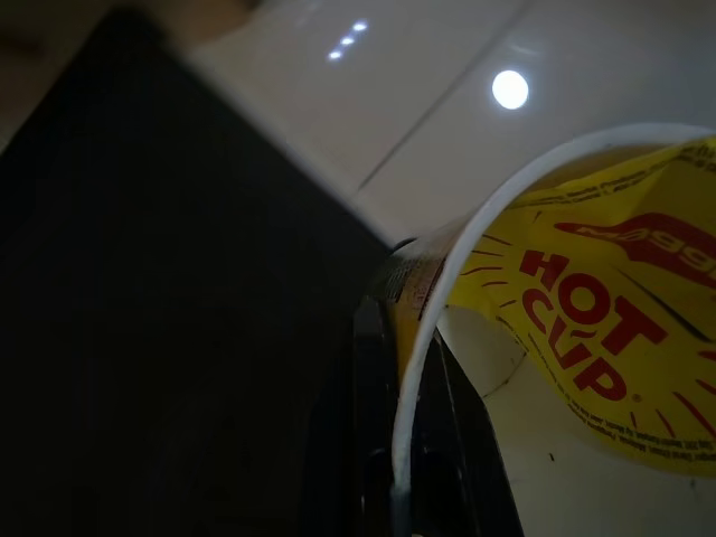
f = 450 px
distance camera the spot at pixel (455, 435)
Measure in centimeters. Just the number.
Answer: 6.7
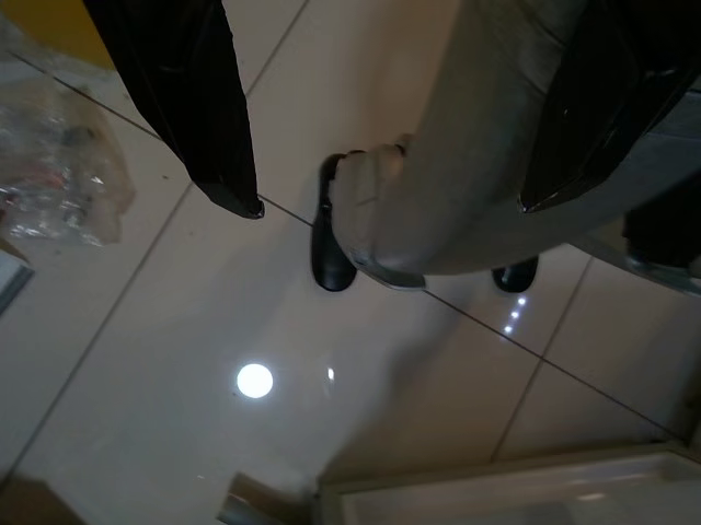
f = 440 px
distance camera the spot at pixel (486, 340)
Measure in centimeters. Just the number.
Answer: 62.9
